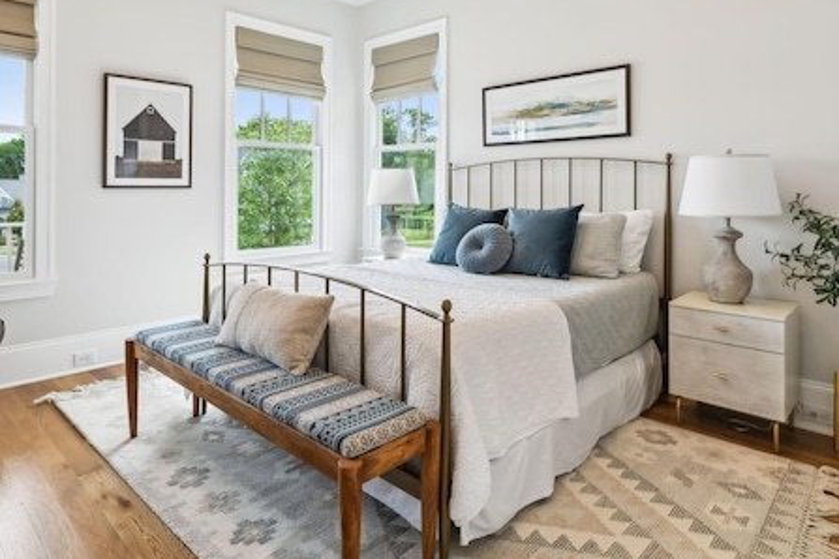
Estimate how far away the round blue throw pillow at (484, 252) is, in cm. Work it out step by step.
Opposite edges: (456, 249), (513, 249)
True size ≈ 33.2 cm
Apparent size = 513 − 456 = 57 px
Focal length ≈ 550 px
Distance = focal length × true size ÷ apparent size = 550 × 33.2 ÷ 57 = 320.4 cm
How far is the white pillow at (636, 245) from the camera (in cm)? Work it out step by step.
Opposite edges: (639, 209), (633, 273)
True size ≈ 37.2 cm
Apparent size = √((639 − 633)² + (273 − 209)²) = 64 px
Distance = focal length × true size ÷ apparent size = 550 × 37.2 ÷ 64 = 319.7 cm
